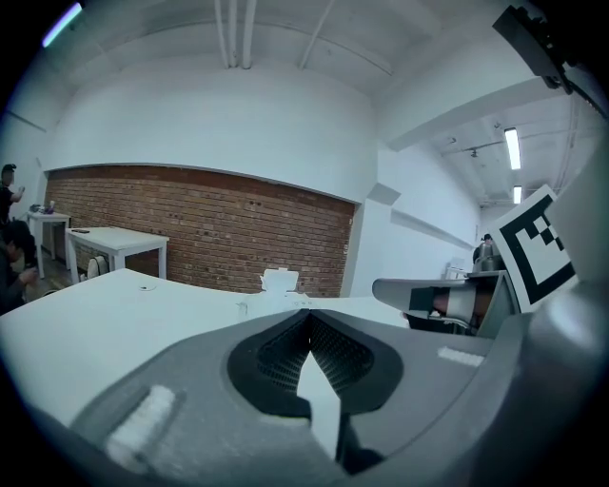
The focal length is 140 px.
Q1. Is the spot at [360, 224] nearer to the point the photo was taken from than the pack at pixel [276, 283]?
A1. no

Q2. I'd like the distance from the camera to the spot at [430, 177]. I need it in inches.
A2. approx. 74.8 in

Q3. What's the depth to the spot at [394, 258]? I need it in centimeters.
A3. approx. 189.8 cm

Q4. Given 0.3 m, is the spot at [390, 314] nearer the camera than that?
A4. no

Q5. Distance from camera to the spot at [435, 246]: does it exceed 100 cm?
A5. yes

